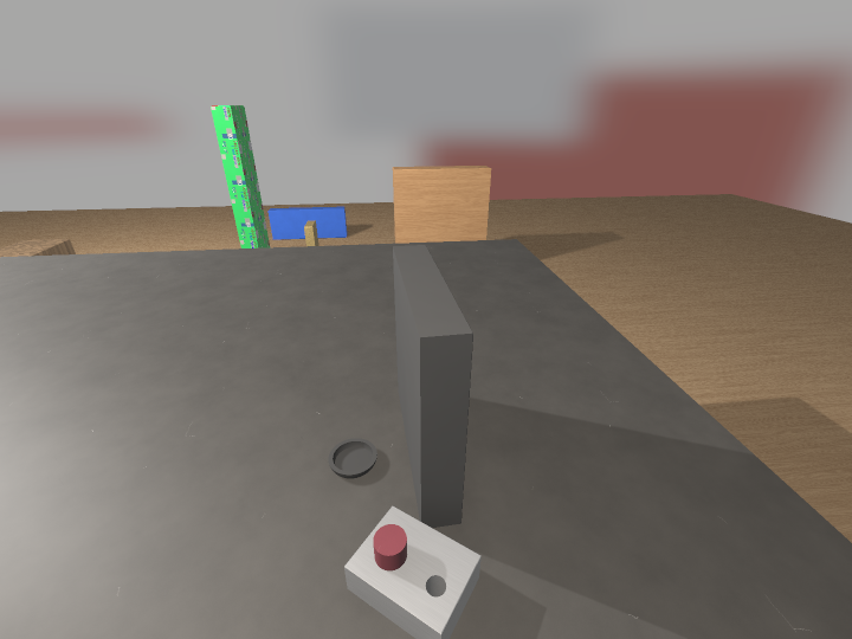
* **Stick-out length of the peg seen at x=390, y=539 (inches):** 0.7 inches
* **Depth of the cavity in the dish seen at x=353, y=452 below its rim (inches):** 0.3 inches
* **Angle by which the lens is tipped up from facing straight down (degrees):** 62 deg
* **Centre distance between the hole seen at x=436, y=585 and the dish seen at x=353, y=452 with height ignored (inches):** 6.8 inches
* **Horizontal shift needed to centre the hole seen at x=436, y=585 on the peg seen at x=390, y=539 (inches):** 1.7 inches
